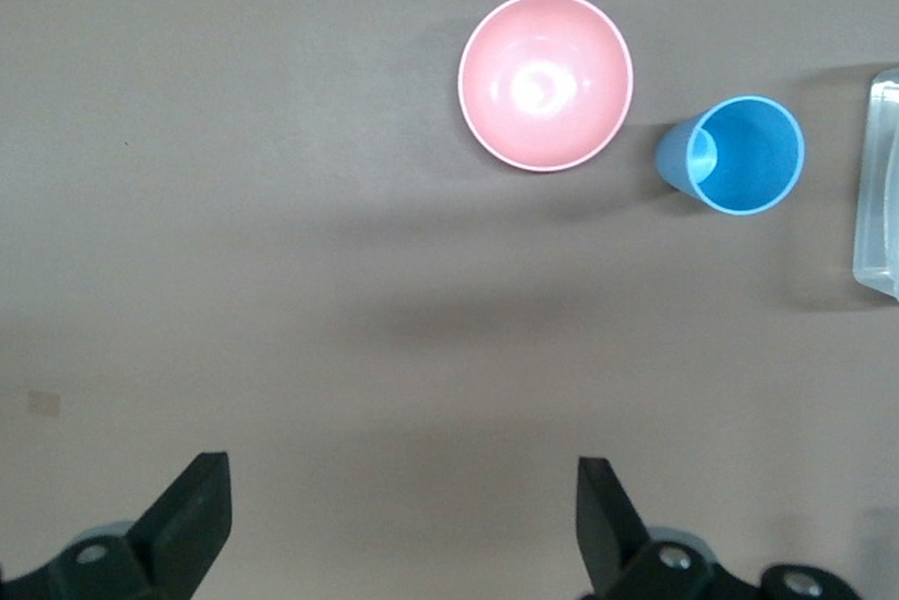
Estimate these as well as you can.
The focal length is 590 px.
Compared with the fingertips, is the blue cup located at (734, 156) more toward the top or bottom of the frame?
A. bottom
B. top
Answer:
B
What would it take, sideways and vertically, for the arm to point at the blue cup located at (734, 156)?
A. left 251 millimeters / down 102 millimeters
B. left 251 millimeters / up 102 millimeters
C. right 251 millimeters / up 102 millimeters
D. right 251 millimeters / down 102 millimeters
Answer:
C
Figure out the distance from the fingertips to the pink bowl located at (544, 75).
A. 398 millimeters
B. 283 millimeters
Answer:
A
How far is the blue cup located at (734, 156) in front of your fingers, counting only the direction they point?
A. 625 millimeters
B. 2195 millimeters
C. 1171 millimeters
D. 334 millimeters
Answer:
D
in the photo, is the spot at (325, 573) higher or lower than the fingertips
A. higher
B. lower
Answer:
B
